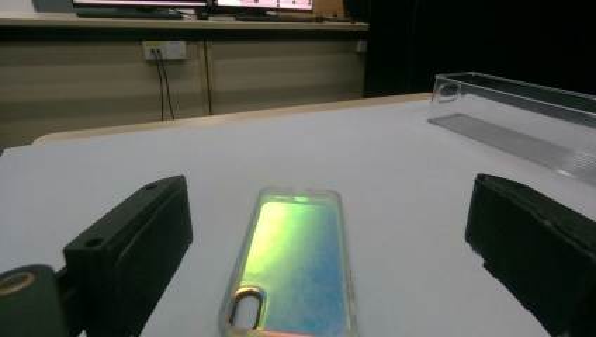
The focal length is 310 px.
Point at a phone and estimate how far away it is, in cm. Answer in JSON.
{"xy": [298, 270], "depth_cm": 21.1}
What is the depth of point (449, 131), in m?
0.461
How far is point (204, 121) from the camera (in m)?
0.516
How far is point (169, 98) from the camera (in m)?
1.410
